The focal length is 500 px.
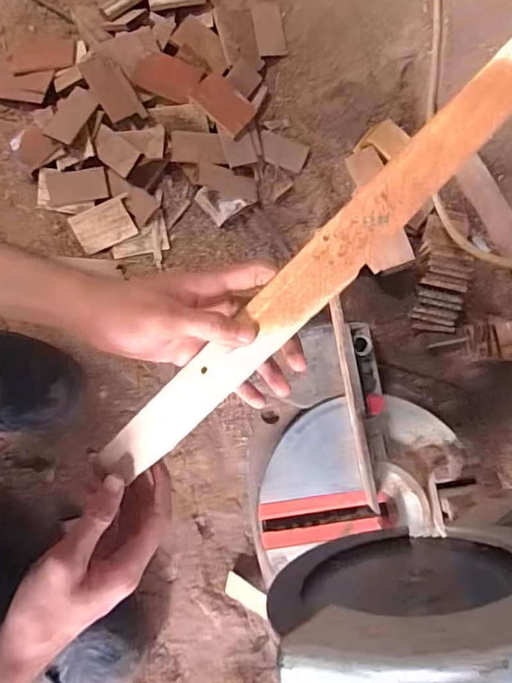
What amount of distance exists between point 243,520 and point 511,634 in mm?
354

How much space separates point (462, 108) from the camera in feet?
0.884

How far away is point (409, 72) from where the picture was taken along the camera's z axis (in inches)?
22.67

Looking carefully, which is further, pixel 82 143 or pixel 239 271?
pixel 82 143

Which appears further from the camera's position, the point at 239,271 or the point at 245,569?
the point at 245,569

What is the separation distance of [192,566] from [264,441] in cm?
15.5

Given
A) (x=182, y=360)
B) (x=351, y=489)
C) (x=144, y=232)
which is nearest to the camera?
(x=182, y=360)

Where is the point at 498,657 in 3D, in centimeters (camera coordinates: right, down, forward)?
(10.7, 13.6, 24.8)

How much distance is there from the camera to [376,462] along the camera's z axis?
52.3cm

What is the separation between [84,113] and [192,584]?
53.8cm

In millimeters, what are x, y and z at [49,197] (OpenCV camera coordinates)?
(-251, -178, 581)

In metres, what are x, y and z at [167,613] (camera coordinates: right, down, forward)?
(-0.092, 0.274, 0.571)

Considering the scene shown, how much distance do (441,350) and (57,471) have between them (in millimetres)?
455

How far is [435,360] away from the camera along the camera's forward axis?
0.579 meters

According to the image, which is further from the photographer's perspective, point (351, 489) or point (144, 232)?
point (144, 232)

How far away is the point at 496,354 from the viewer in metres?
0.536

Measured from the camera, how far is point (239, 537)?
583 mm

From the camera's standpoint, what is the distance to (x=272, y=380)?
0.364 meters

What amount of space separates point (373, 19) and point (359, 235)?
17.57 inches

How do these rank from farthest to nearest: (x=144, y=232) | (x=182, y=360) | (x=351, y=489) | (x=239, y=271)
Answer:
1. (x=144, y=232)
2. (x=351, y=489)
3. (x=182, y=360)
4. (x=239, y=271)

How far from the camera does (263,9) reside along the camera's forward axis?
58.1 cm

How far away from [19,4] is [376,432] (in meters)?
0.702

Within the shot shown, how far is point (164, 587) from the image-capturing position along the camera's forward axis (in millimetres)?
577
